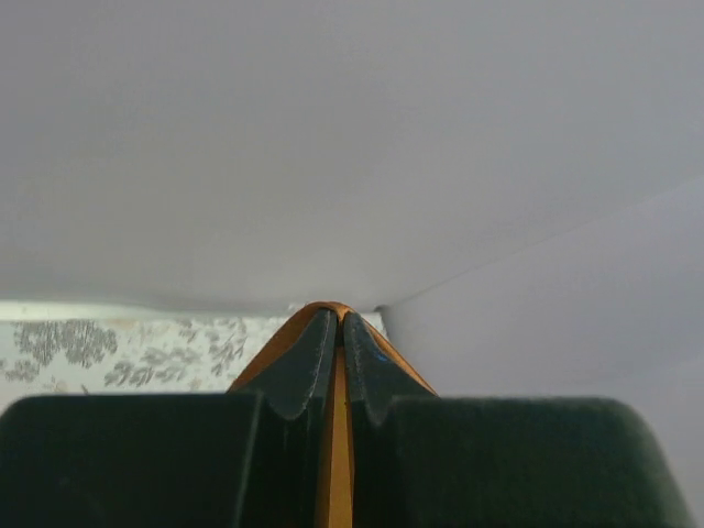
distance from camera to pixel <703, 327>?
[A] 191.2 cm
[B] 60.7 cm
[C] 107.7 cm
B
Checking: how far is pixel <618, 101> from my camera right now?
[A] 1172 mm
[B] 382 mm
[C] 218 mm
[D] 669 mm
B
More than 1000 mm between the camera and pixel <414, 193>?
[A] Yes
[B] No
B
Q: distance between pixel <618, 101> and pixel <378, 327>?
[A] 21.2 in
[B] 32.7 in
A
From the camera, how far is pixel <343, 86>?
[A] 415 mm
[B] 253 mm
B
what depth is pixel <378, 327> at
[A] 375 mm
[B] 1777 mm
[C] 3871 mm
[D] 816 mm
D
